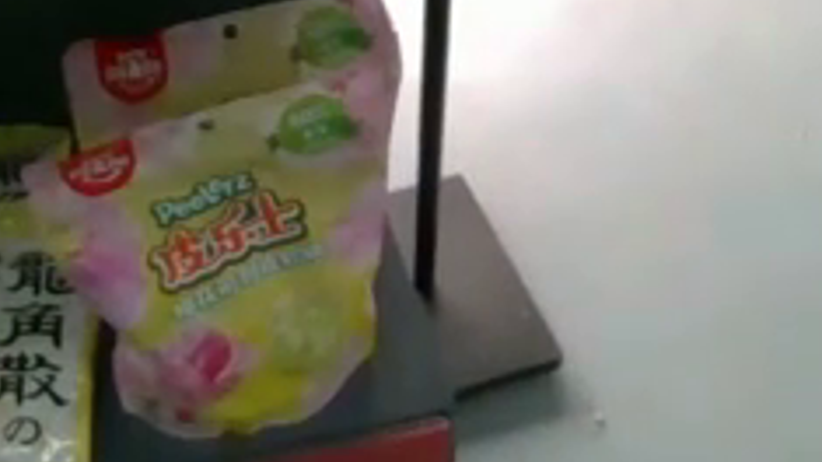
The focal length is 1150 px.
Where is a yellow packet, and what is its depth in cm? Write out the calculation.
Position in the image: (218, 211)
Endpoints: (98, 308), (381, 228)
Apparent size = √((381 - 98)² + (308 - 228)²) = 294 px
True size ≈ 15.5 cm
Distance from the camera = focal length × true size / apparent size = 1150 × 15.5 / 294 = 60.6 cm
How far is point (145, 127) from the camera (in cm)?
54.5
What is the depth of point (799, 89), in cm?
170.9
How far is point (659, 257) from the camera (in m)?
1.50
